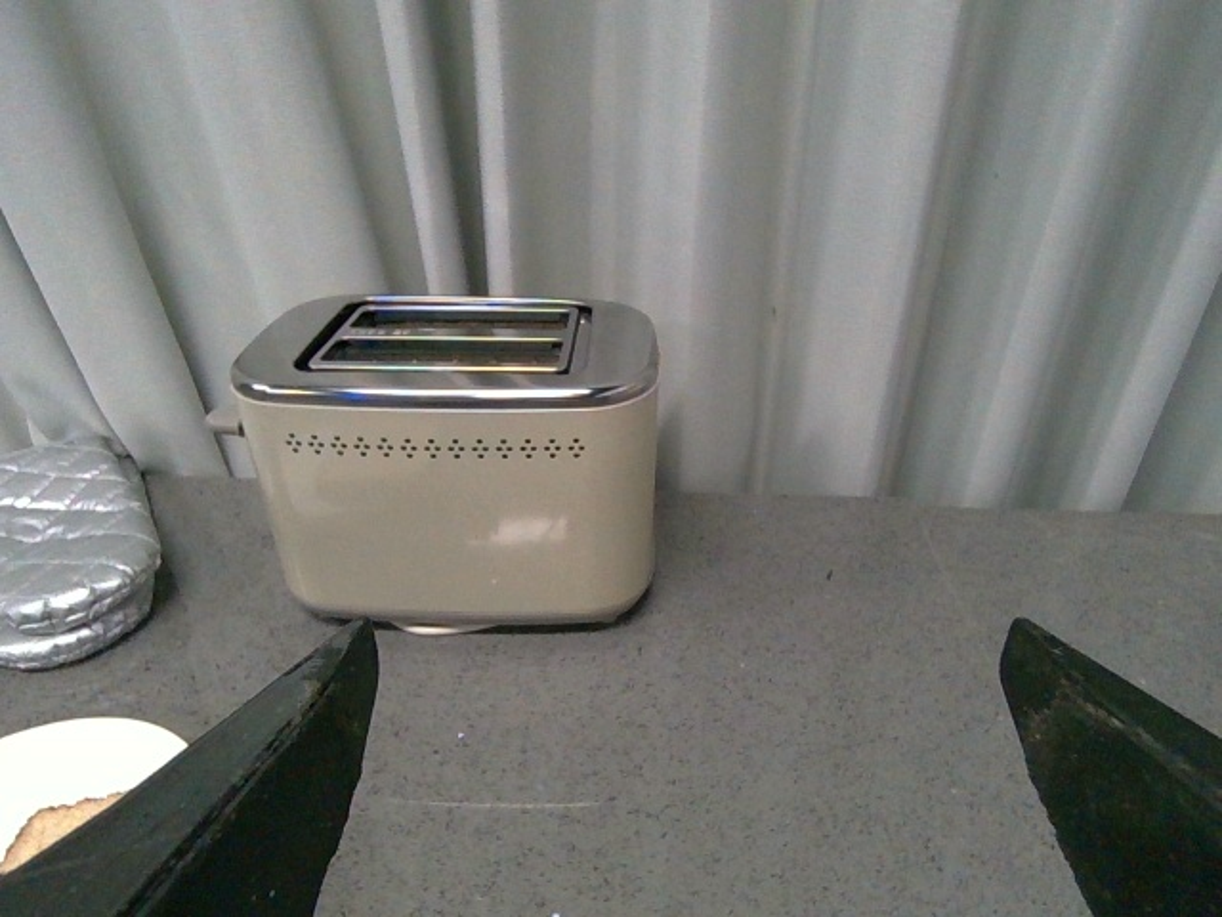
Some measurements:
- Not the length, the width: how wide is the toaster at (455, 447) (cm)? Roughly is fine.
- 24cm.
